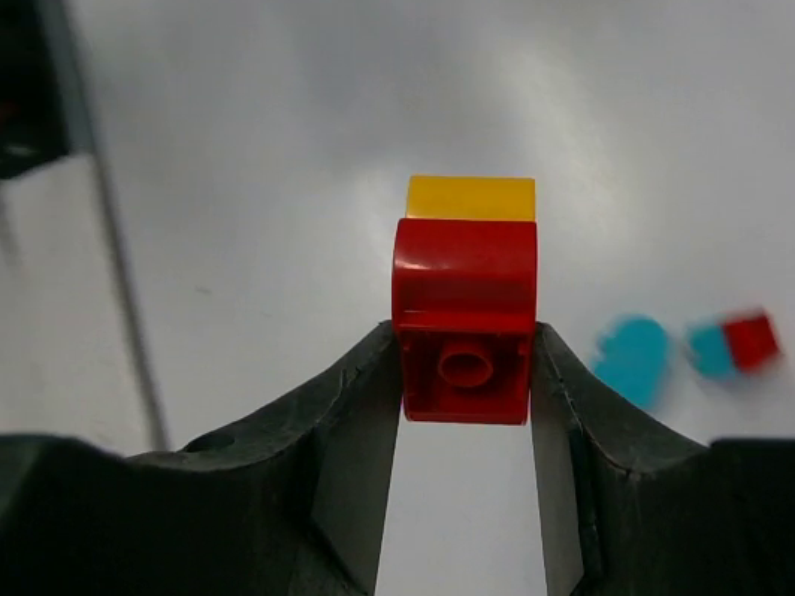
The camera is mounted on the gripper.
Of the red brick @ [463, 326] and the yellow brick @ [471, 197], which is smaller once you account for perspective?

the yellow brick

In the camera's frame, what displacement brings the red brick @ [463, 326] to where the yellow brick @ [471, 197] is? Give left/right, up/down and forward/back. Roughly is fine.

right by 0.00 m, then up by 0.03 m, then forward by 0.01 m

